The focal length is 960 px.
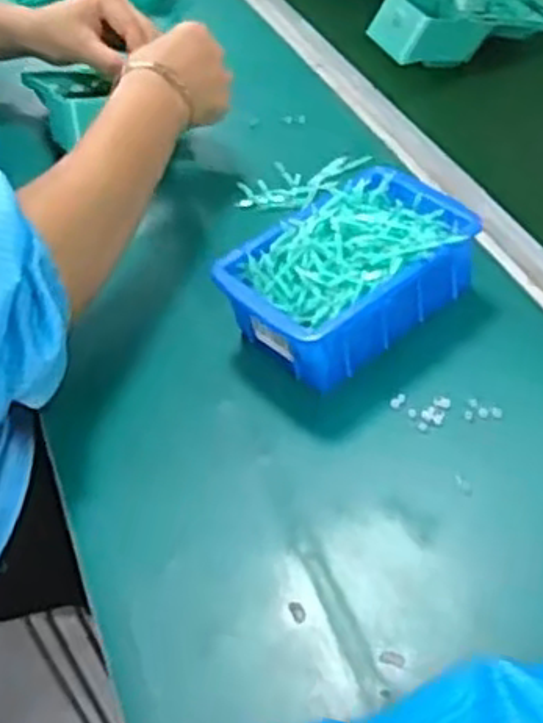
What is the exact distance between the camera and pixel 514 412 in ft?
1.725

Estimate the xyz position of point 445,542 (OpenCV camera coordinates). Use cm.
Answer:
(8.6, 8.9, 47.5)

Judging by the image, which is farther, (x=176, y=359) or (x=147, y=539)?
(x=176, y=359)

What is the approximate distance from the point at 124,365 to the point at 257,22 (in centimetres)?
48.4

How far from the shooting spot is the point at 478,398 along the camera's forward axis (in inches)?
21.13

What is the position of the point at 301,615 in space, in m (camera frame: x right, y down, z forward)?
(0.015, 0.119, 0.465)

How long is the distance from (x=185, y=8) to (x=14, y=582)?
1.938ft

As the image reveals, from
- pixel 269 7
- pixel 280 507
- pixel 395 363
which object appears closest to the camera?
pixel 280 507

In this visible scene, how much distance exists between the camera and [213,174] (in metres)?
0.756

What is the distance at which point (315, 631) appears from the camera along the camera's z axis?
45.8 cm

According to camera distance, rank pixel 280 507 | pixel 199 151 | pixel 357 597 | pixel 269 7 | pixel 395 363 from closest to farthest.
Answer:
1. pixel 357 597
2. pixel 280 507
3. pixel 395 363
4. pixel 199 151
5. pixel 269 7

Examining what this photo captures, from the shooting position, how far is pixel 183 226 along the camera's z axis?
71.2cm

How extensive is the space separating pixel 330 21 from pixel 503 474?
1.863ft

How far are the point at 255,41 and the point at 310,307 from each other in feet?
1.492

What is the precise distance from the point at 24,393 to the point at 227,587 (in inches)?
5.87

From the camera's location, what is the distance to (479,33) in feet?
2.665

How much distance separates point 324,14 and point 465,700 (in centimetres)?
77.5

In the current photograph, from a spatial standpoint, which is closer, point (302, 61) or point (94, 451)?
point (94, 451)

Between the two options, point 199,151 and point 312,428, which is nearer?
point 312,428

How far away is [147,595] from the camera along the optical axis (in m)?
0.486

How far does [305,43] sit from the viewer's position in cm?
88.6

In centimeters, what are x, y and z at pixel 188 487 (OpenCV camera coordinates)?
(-4.4, 6.7, 53.1)

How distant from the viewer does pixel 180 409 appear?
1.876 feet
